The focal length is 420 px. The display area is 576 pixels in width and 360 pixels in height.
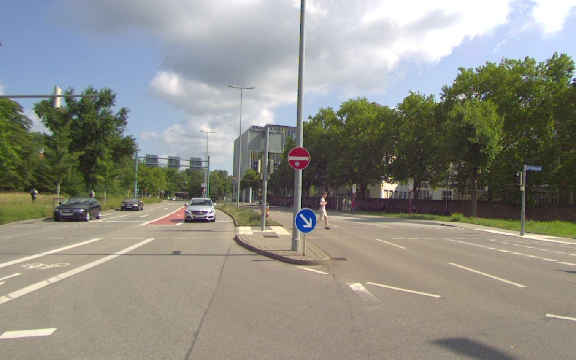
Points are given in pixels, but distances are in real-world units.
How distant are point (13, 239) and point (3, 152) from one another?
20.7m

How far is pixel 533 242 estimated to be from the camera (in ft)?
53.7

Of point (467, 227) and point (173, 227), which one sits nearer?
point (173, 227)

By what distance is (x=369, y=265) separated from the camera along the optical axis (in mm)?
9376

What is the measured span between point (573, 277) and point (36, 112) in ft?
252

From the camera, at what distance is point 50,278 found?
7.69m

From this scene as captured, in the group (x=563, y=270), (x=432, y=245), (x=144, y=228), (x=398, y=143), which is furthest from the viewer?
(x=398, y=143)

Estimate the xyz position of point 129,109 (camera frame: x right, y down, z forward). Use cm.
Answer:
(-2793, -1185, 7646)

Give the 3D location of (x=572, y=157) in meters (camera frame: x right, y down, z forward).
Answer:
(28.72, -2.24, 40.95)

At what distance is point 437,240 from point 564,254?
4483 millimetres

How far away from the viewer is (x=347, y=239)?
597 inches

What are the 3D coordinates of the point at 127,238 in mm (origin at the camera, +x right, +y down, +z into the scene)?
(-5825, 2047, 15482)

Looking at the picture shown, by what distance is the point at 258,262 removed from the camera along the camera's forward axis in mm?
9643

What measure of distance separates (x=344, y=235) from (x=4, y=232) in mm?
13570

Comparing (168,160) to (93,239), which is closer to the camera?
(93,239)

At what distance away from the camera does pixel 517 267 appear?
918 centimetres

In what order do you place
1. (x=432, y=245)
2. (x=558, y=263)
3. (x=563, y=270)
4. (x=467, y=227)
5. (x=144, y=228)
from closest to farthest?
(x=563, y=270)
(x=558, y=263)
(x=432, y=245)
(x=144, y=228)
(x=467, y=227)

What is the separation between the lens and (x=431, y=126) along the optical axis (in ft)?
189

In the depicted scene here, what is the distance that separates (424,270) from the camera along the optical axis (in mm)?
8533

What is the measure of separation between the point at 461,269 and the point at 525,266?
6.13 ft

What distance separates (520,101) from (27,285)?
179 ft

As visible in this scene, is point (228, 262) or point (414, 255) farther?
point (414, 255)

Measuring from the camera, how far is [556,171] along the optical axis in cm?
4161
